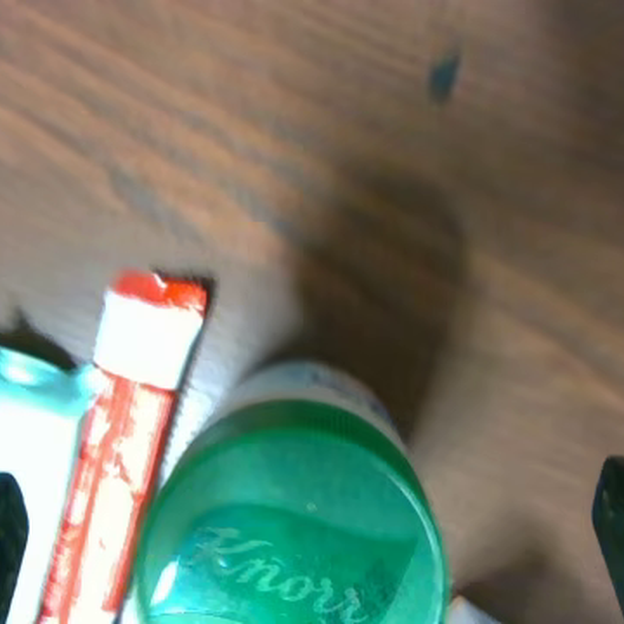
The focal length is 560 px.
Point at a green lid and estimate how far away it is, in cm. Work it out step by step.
Pixel: (290, 538)
Opposite edges: (151, 511), (429, 511)
Span in pixels = 429 - 151 = 278 px
Real span ~ 5.7 cm
Depth = focal length * real span / span in pixels = 560 * 5.7 / 278 = 11.5 cm
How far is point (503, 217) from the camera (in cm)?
19.1
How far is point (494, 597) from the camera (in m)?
0.198
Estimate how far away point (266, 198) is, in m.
0.194
